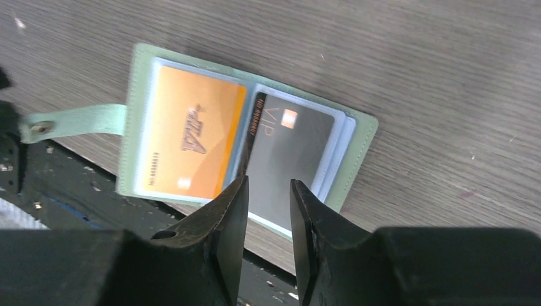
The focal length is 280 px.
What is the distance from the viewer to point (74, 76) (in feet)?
0.816

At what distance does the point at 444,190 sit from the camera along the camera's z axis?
0.541 feet

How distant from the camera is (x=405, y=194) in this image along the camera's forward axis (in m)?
0.173

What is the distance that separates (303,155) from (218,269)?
117 mm

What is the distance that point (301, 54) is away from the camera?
0.175m

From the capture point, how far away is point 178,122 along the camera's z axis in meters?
0.176

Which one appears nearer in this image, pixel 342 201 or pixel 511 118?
pixel 511 118

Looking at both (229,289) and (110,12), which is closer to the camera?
(229,289)

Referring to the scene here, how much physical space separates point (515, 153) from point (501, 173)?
13mm

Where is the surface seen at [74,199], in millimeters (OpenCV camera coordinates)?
(-208, 48, 288)

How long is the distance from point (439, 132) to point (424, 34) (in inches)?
2.19

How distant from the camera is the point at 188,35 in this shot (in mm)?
199

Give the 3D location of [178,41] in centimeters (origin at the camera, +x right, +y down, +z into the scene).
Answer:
(-7.0, -8.3, 20.3)

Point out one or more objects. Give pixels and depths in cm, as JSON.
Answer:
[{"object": "dark credit card", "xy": [287, 150], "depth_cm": 18.2}, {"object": "orange credit card", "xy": [188, 134], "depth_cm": 18.0}]

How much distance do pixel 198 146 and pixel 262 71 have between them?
0.067m

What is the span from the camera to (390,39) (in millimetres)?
156

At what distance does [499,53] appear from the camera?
141 millimetres

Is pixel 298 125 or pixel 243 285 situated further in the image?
pixel 243 285
